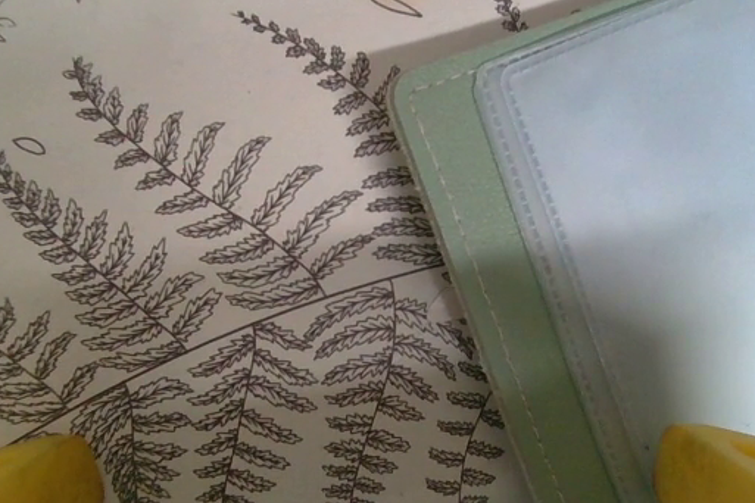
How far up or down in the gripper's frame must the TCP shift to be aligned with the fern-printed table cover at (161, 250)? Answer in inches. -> up 1.2 inches
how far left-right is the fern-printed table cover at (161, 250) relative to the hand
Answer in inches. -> left 1.4 inches
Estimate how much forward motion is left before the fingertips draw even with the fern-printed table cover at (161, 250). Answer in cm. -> approx. 1.6 centimeters
